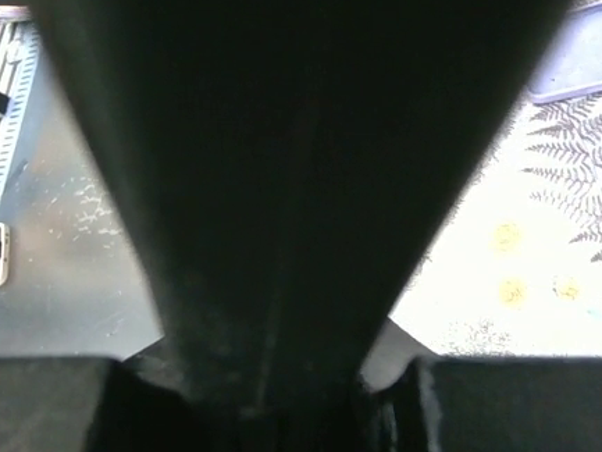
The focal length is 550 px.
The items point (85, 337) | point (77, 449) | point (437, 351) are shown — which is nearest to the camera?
point (77, 449)

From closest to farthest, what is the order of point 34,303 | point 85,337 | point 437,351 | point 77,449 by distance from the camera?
point 77,449 → point 437,351 → point 85,337 → point 34,303

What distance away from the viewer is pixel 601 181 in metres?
0.40

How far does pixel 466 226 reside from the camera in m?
0.43

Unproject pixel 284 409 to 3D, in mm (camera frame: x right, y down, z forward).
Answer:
(-2, 22, 68)

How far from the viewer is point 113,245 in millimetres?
589

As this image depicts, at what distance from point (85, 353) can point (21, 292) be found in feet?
0.44

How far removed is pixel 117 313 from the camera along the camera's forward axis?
0.56 m

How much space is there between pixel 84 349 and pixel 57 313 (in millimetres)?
62

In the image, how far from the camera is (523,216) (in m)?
0.42

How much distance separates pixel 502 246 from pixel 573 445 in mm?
410

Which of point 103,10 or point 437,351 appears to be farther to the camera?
point 437,351

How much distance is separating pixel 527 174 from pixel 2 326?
0.58 metres

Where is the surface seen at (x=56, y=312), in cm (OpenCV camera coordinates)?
(-26.8, 9.4, 59.7)

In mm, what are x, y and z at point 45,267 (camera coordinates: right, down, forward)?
(-295, 48, 626)

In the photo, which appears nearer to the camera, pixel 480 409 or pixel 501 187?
pixel 480 409

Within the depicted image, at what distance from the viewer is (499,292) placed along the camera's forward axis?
16.14 inches

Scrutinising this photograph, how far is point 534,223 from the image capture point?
41.3 cm

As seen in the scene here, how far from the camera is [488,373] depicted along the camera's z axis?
3.4cm

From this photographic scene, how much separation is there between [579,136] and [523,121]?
0.04m

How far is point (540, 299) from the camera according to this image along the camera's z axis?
1.301 ft

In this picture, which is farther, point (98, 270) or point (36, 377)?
point (98, 270)

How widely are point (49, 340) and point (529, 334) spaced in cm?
47.8
